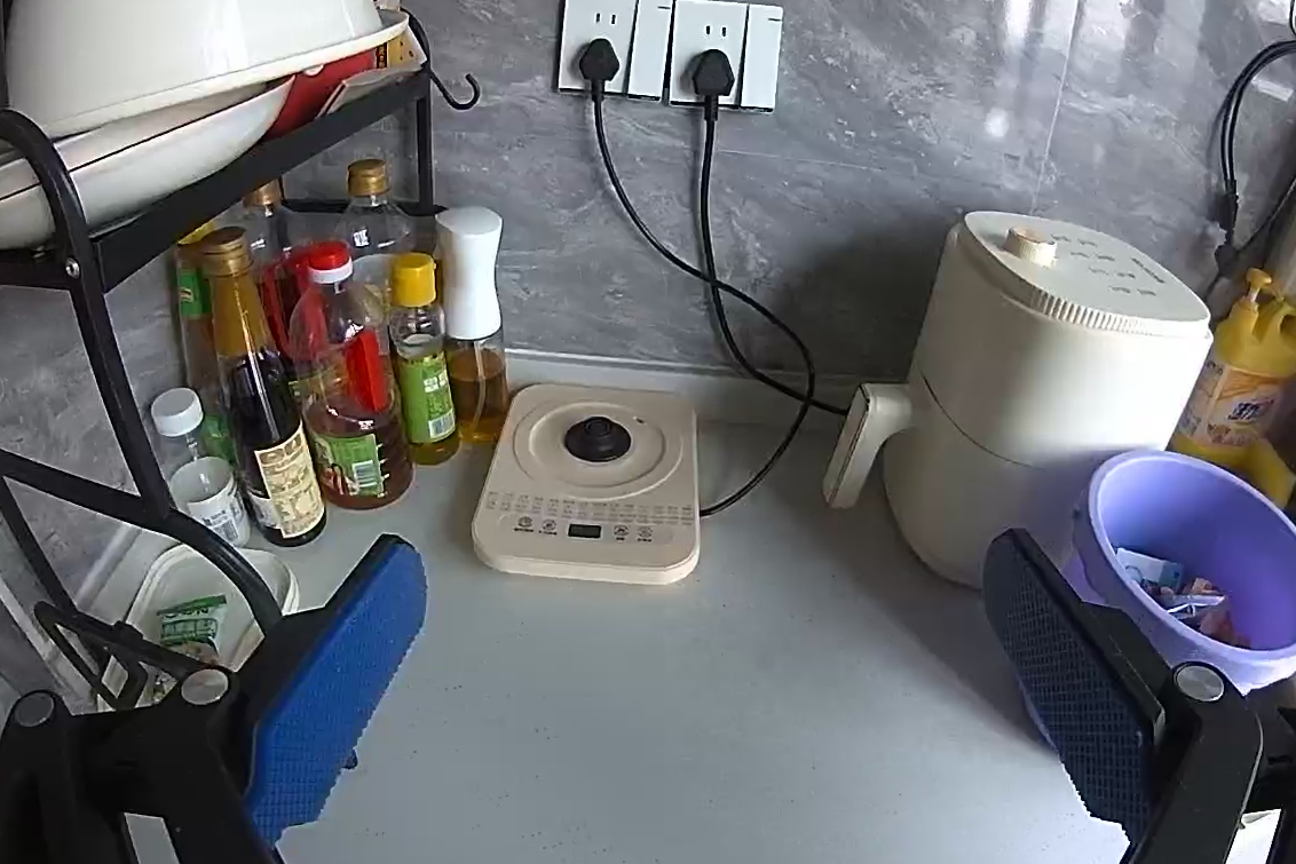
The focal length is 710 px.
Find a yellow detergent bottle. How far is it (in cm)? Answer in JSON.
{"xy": [1257, 350], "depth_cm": 58.4}
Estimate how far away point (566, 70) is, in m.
0.527
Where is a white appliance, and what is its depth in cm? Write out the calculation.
Location: (595, 480)
Edges: (487, 475), (697, 492)
Apparent size = √((697 − 487)² + (492 − 475)²) = 211 px
Actual size ≈ 16.9 cm
Distance = focal length × actual size / apparent size = 710 × 16.9 / 211 = 56.9 cm
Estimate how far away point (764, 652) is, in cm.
45.3
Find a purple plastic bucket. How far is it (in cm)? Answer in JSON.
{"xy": [1168, 506], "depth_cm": 42.2}
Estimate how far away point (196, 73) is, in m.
0.186
